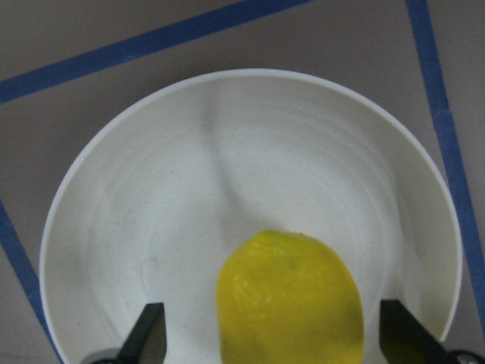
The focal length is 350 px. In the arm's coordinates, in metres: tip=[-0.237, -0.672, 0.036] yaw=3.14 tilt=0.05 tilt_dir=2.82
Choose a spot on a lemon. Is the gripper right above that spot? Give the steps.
Lemon: at (290, 310)
Going straight down, the gripper lands at: (270, 309)
Offset right in the picture ≈ 0.005 m
Offset up in the picture ≈ 0.013 m
Picture right, in the arm's axes = (cos(yaw), sin(yaw)) = (cos(3.14), sin(3.14)) = (-1.000, 0.002)
Picture up, in the arm's axes = (-sin(yaw), cos(yaw)) = (-0.002, -1.000)
Move = offset right × picture right + offset up × picture up = 0.005 × (-1.000, 0.002) + 0.013 × (-0.002, -1.000) = (-0.005, -0.013) m
Goal = tip + move = (-0.237, -0.672) + (-0.005, -0.013) = (-0.242, -0.685) m
Distance to move = √((-0.005)² + (-0.013)²) = 0.014 m
Lined up (within 0.02 m)? 0.014 < 0.02, so yes
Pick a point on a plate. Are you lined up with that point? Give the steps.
Plate: at (228, 155)
Going straight down, the gripper lands at: (270, 309)
Offset right in the picture ≈ -0.017 m
Offset up in the picture ≈ 0.070 m
Picture right, in the arm's axes = (cos(yaw), sin(yaw)) = (cos(3.14), sin(3.14)) = (-1.000, 0.002)
Picture up, in the arm's axes = (-sin(yaw), cos(yaw)) = (-0.002, -1.000)
Move = offset right × picture right + offset up × picture up = -0.017 × (-1.000, 0.002) + 0.070 × (-0.002, -1.000) = (0.017, -0.070) m
Goal = tip + move = (-0.237, -0.672) + (0.017, -0.070) = (-0.220, -0.742) m
Distance to move = √(0.017² + (-0.070)²) = 0.072 m
Lined up (within 0.02 m)? 0.072 ≥ 0.02, so no
